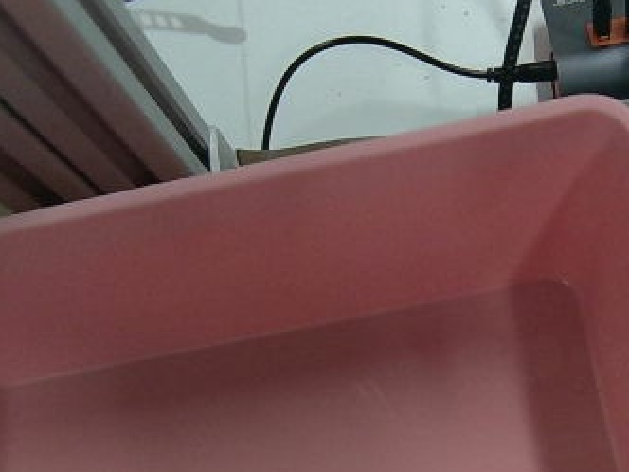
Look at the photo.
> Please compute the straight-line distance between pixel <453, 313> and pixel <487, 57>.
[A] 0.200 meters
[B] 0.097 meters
[A]
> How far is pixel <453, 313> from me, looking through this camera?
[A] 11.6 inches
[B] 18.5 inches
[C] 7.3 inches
[A]
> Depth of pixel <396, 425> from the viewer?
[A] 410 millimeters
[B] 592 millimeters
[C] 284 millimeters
[C]
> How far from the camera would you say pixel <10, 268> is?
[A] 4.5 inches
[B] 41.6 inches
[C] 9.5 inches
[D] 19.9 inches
[C]
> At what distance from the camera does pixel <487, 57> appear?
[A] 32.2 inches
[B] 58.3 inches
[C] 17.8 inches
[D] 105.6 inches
[C]
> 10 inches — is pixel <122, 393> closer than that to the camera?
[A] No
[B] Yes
[A]
